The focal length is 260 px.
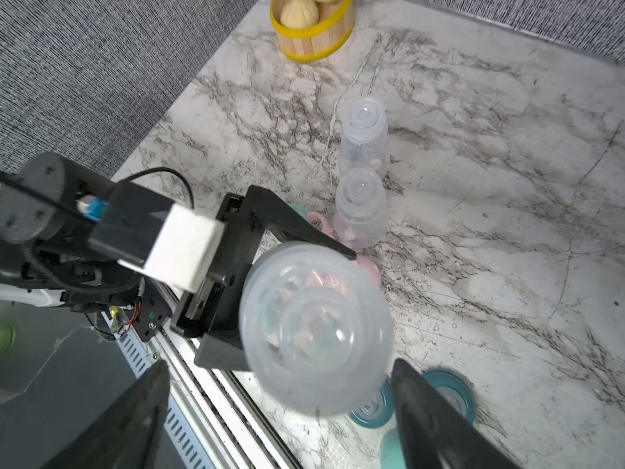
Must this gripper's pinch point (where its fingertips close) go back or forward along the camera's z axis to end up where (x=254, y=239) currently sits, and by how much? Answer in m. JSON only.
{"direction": "forward", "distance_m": 0.097}

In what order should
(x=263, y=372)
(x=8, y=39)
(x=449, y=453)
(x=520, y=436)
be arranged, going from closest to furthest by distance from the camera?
(x=449, y=453) < (x=263, y=372) < (x=520, y=436) < (x=8, y=39)

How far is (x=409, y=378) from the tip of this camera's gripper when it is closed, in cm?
4.3

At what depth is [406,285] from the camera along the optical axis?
408 millimetres

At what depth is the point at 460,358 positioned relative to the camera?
37.5 cm

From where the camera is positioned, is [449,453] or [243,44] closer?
[449,453]

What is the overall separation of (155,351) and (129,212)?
1.463 ft

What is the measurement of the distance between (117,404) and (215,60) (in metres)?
0.72

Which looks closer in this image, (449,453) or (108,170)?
(449,453)

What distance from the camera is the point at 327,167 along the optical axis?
0.48 metres

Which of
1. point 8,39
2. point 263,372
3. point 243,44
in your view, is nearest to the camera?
point 263,372

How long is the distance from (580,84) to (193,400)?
0.74 m

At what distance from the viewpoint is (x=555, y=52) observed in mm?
456

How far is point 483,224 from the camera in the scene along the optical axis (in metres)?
0.41

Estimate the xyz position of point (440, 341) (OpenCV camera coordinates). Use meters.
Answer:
(0.170, 0.134, 0.383)

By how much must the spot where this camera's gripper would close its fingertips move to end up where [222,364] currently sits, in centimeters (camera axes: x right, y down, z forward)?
(-4.4, 2.6, 6.1)

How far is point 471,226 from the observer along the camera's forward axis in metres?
0.41

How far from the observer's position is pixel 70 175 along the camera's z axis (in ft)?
0.48

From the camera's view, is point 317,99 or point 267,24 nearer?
point 317,99

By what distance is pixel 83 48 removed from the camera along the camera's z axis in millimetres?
462

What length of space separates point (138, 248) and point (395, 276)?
0.37 meters

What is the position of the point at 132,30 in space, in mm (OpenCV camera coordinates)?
(-389, -409, 510)

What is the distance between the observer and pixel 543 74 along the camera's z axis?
0.45 metres

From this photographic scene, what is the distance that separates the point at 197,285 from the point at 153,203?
0.125 ft

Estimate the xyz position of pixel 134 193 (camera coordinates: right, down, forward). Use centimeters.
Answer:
(-7.7, -1.6, 10.4)

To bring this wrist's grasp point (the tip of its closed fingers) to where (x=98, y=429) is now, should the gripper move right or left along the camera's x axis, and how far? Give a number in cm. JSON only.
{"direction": "left", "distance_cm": 4.1}

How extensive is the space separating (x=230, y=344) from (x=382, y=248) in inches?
12.32
